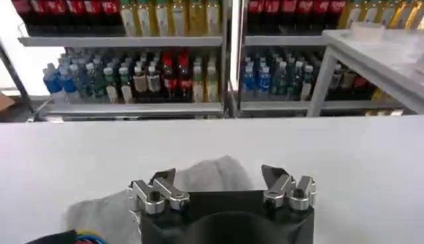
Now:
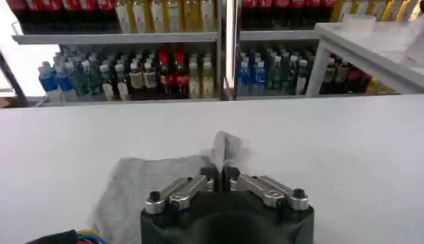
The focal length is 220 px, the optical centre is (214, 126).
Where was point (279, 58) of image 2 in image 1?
[285, 63]
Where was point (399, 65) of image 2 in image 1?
[408, 80]
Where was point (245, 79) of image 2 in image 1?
[249, 84]
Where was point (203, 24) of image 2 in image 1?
[208, 29]
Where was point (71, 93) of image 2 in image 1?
[75, 95]
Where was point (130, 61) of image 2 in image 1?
[134, 65]
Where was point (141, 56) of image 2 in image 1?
[145, 58]
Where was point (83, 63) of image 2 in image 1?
[87, 65]
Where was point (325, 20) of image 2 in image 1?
[332, 26]
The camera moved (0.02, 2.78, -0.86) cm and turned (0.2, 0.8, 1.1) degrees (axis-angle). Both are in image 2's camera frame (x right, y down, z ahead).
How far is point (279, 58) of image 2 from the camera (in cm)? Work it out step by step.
Same point in image 1: (285, 63)
Lens distortion: small
Without the rotation = (285, 63) rotated by (-0.2, -0.8, -1.1) degrees = (280, 63)
Disparity in y = 63 - 58 = 5 px, too small to triangulate
Estimated depth ≈ 107.9 cm
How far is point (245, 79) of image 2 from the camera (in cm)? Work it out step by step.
Same point in image 1: (249, 84)
Lens distortion: small
Without the rotation = (249, 84) rotated by (-0.2, -0.8, -1.1) degrees = (245, 84)
Disparity in y = 84 - 79 = 5 px, too small to triangulate
Estimated depth ≈ 110.3 cm
